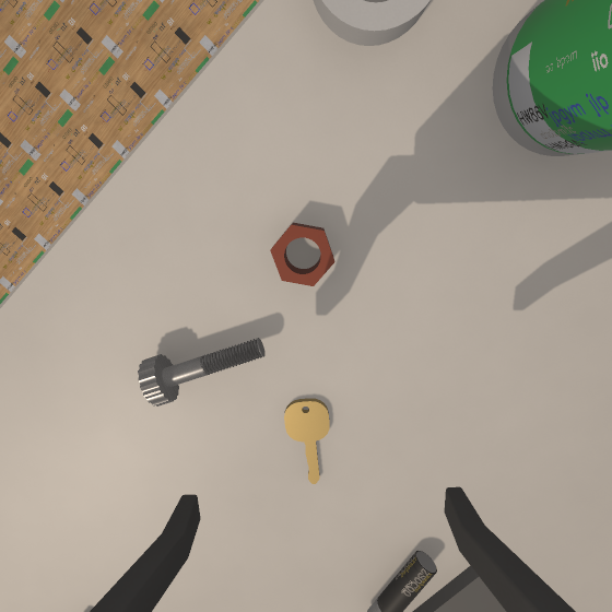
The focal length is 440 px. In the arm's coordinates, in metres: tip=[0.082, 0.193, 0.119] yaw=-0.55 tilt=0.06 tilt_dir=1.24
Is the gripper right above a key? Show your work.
Key: at (308, 428)
Going straight down, the gripper lands at: (320, 404)
Gap right in the image ~ -0.006 m
Gap up in the image ~ -0.014 m
Image right, in the arm's axes = (cos(yaw), sin(yaw)) = (cos(-0.55), sin(-0.55)) = (0.853, -0.523)
Image up, in the arm's axes = (-sin(yaw), cos(yaw)) = (0.523, 0.853)
Move = gap right * image right + gap up * image up = -0.006 * (0.853, -0.523) + (-0.014) * (0.523, 0.853) = (-0.012, -0.009) m
Target = tip + move = (0.082, 0.193) + (-0.012, -0.009) = (0.070, 0.184) m
Distance to move = sqrt((-0.012)**2 + (-0.009)**2) = 0.015 m
Lined up (within 0.02 m)? 0.015 < 0.02, so yes
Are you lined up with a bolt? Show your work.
Bolt: at (166, 376)
Going straight down, the gripper lands at: (320, 404)
Gap right in the image ~ -0.073 m
Gap up in the image ~ 0.023 m
Image right, in the arm's axes = (cos(yaw), sin(yaw)) = (cos(-0.55), sin(-0.55)) = (0.853, -0.523)
Image up, in the arm's axes = (-sin(yaw), cos(yaw)) = (0.523, 0.853)
Move = gap right * image right + gap up * image up = -0.073 * (0.853, -0.523) + 0.023 * (0.523, 0.853) = (-0.050, 0.058) m
Target = tip + move = (0.082, 0.193) + (-0.050, 0.058) = (0.032, 0.251) m
Distance to move = sqrt((-0.050)**2 + 0.058**2) = 0.077 m
Lined up (within 0.02 m)? 0.077 >= 0.02, so no
